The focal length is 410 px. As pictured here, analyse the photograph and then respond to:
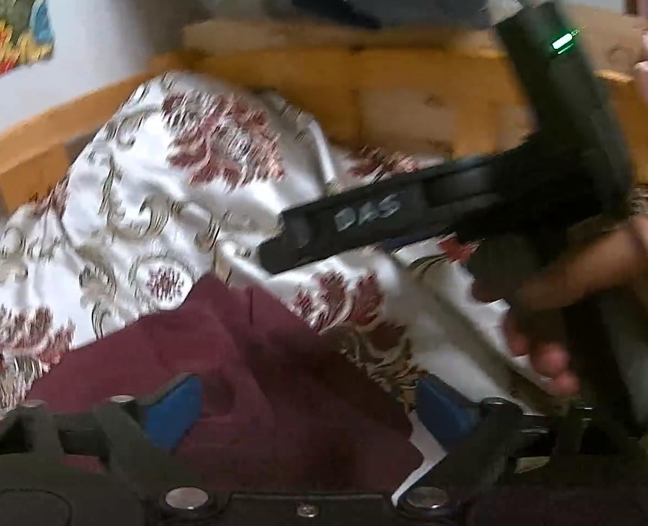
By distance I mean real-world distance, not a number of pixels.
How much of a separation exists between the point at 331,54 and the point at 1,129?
0.50 meters

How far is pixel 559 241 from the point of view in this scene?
0.15 metres

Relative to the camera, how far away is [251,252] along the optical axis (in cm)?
38.4

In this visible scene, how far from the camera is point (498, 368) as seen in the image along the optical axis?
10.52 inches

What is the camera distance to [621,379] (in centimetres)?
13.8

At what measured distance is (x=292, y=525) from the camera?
2.08 inches

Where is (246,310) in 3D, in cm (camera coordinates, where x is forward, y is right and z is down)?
(32.6, -6.2, 3.8)

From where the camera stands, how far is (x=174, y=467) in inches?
2.61

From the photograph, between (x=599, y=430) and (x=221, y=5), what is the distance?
2.023 feet

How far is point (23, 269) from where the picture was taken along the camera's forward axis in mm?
381

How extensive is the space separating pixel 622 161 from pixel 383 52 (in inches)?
15.85

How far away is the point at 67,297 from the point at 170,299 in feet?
0.36

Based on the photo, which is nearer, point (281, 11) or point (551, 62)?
point (551, 62)

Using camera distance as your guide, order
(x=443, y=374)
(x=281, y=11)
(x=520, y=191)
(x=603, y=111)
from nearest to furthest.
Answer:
1. (x=603, y=111)
2. (x=520, y=191)
3. (x=443, y=374)
4. (x=281, y=11)

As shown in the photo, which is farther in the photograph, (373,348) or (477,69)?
(477,69)

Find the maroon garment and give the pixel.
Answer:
(249, 369)

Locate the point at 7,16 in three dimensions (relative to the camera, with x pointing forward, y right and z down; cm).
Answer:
(39.9, -47.3, -38.6)

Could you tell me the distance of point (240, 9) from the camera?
0.47m
